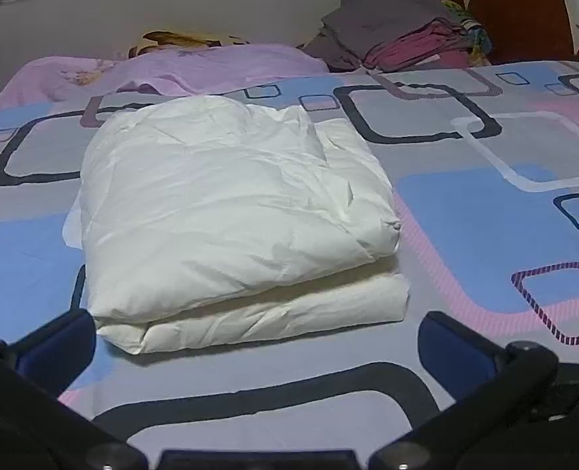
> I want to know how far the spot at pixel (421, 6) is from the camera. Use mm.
Close to 1700mm.
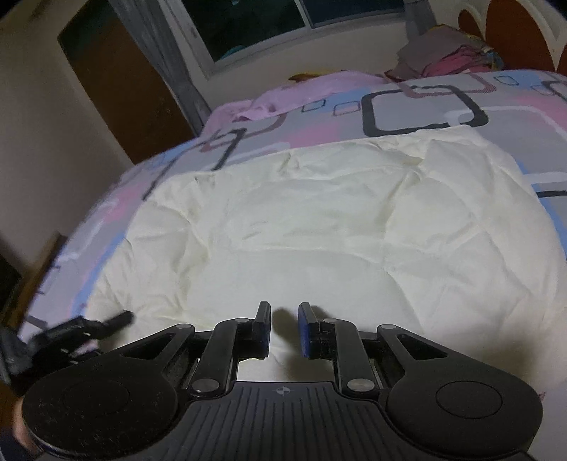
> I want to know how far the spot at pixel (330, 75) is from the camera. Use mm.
Close to 832mm.
